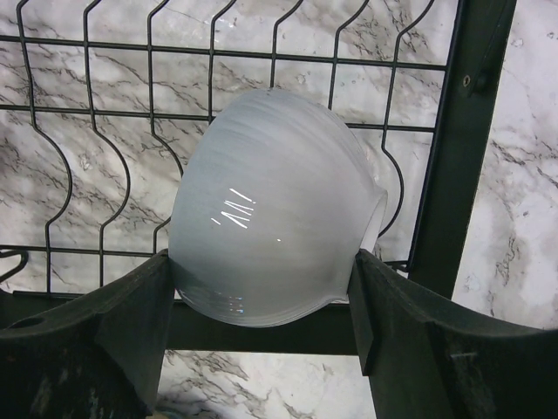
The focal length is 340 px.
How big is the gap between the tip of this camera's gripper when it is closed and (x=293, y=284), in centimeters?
2.4

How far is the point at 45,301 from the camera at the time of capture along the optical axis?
22.3 centimetres

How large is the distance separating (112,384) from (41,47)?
224mm

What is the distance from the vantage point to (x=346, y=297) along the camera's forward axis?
0.145 metres

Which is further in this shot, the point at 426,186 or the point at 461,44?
the point at 426,186

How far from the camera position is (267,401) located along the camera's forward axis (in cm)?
29.2

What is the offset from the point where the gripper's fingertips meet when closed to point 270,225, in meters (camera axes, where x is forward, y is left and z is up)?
(-0.026, -0.002, 0.015)

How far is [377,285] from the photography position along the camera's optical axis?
0.107 m

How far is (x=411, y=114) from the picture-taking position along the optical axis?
9.05 inches

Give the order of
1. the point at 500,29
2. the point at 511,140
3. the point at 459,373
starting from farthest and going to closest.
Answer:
the point at 511,140
the point at 500,29
the point at 459,373

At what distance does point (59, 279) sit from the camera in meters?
0.256

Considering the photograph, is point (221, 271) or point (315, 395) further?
point (315, 395)

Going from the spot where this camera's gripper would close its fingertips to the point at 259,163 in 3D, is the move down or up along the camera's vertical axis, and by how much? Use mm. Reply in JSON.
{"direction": "up", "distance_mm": 37}

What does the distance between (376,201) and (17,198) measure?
24.6 cm

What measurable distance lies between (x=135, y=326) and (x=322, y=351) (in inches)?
5.36

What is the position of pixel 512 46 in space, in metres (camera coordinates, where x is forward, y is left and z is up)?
(0.220, -0.151, 0.108)

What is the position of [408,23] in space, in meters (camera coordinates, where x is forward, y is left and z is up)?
(0.214, -0.080, 0.120)

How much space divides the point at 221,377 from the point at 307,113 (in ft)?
0.785

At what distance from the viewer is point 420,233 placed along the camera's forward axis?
22.7 cm

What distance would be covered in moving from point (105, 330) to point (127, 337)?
12mm

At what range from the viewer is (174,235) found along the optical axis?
12.9 cm

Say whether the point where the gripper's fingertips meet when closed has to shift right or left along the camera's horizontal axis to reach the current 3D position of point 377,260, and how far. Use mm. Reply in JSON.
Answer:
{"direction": "right", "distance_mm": 41}

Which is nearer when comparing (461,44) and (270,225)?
(270,225)

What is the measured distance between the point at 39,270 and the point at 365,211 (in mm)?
248

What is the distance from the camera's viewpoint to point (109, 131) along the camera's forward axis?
227 mm

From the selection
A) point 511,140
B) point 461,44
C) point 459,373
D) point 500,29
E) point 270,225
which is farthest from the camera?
point 511,140

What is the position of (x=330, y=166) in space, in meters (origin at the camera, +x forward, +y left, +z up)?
(0.129, -0.018, 0.017)
